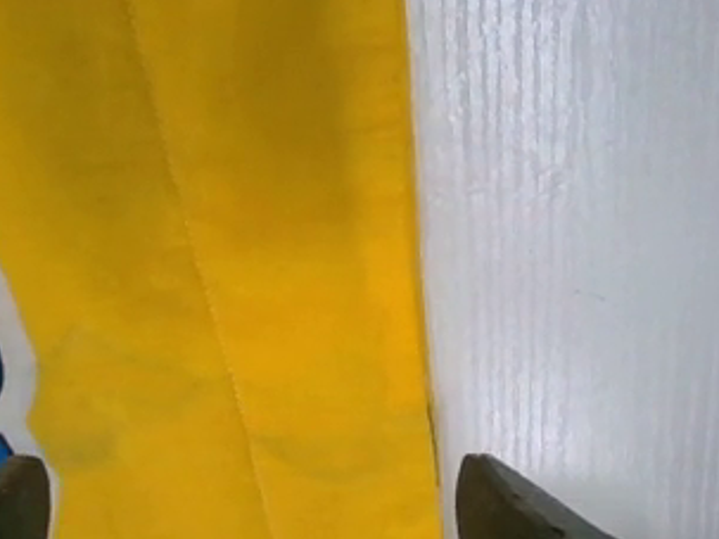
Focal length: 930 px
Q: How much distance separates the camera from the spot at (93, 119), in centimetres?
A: 17.6 centimetres.
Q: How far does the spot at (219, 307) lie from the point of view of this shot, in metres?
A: 0.203 metres.
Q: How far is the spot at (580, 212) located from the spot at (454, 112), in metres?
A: 0.037 metres.
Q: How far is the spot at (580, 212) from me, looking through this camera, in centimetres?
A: 20.2 centimetres.
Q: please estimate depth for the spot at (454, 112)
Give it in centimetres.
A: 18.5 centimetres.
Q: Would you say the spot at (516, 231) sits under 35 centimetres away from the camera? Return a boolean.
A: True
